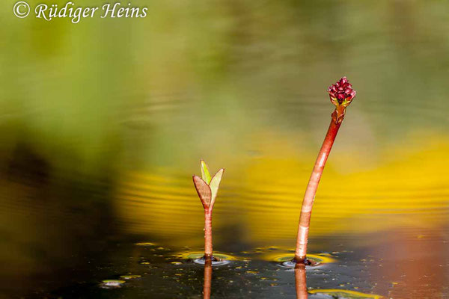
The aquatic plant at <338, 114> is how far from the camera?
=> 55.0 cm.
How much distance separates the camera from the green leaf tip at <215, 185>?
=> 57.1 cm.
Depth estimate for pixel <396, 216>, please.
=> 74.3 cm.
